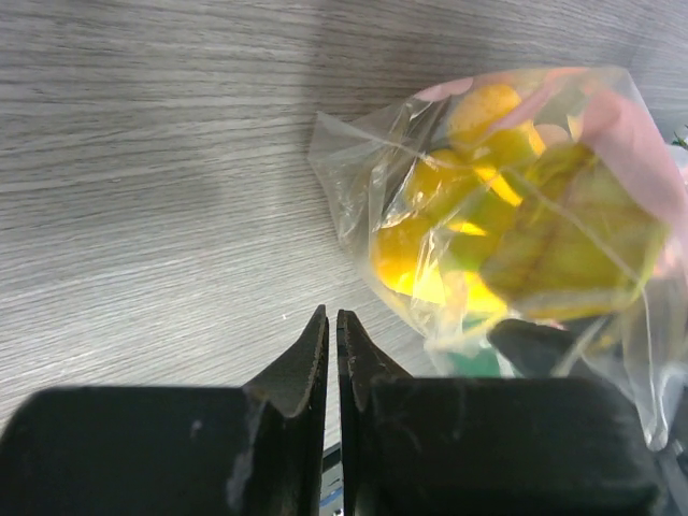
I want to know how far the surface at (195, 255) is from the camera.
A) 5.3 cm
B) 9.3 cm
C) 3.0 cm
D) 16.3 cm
D
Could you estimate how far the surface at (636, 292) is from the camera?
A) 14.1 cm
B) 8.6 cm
A
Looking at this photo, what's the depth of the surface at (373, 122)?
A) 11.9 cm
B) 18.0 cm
B
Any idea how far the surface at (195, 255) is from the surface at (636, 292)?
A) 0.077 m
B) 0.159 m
B
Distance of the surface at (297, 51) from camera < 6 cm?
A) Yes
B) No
B
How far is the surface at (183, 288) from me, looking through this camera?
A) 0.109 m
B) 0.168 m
B
